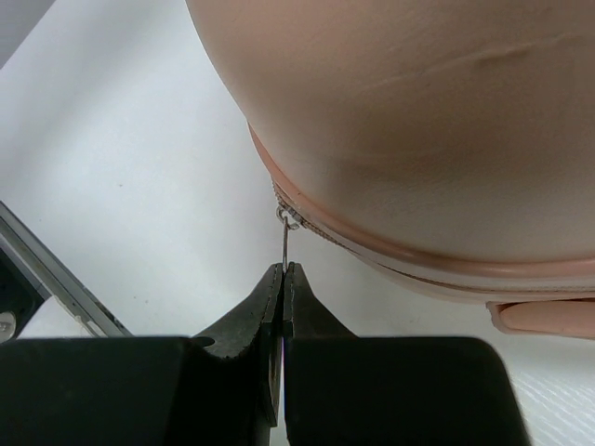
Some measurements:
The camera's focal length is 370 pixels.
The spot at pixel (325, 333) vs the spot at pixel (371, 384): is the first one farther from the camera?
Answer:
Yes.
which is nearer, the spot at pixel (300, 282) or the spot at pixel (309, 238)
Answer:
spot at pixel (300, 282)
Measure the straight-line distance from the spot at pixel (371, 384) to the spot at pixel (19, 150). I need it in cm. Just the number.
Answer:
53.0
